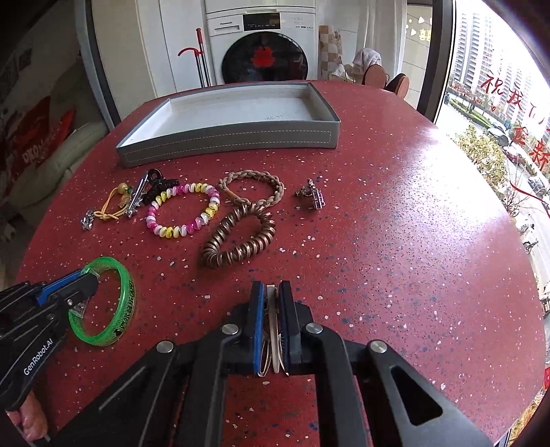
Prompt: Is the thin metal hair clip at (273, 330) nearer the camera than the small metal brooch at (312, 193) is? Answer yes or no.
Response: Yes.

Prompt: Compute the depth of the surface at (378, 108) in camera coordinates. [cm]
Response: 33.8 cm.

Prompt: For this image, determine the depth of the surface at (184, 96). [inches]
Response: 13.4 in.

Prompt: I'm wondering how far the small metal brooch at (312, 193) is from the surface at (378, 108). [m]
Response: 0.344 m.

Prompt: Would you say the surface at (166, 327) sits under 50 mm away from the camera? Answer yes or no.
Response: No.

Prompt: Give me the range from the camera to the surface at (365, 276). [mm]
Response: 137 mm.

